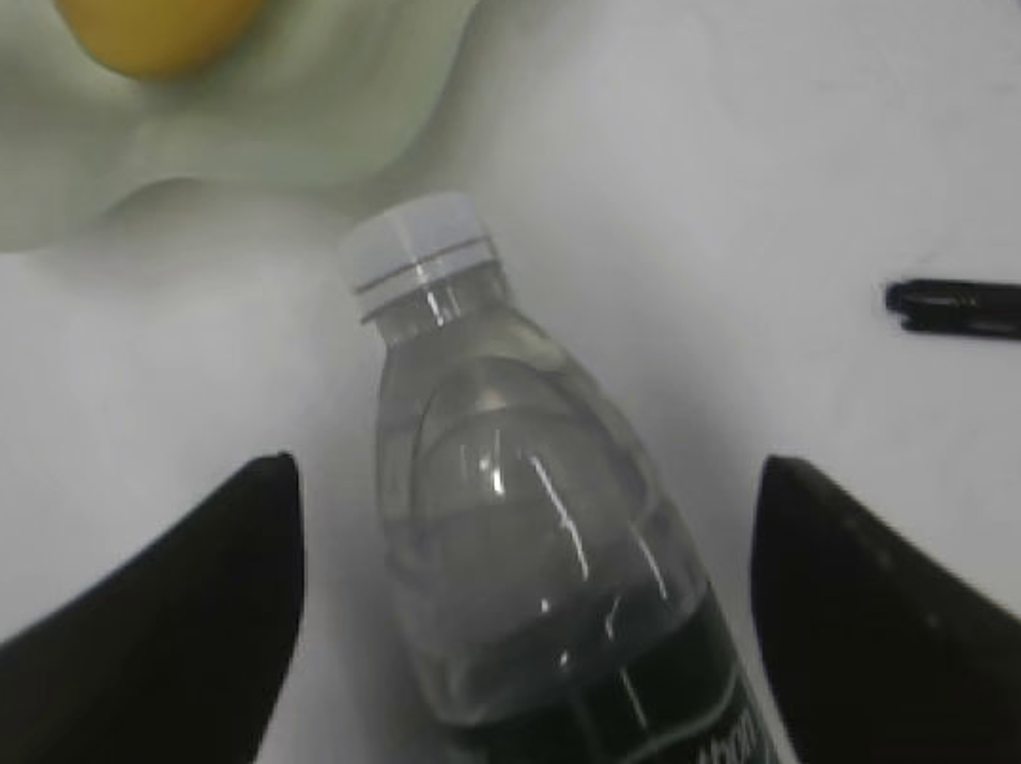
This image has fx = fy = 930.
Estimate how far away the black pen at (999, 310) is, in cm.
24.6
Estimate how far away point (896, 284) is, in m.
0.24
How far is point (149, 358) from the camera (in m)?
0.22
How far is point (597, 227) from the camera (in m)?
0.24
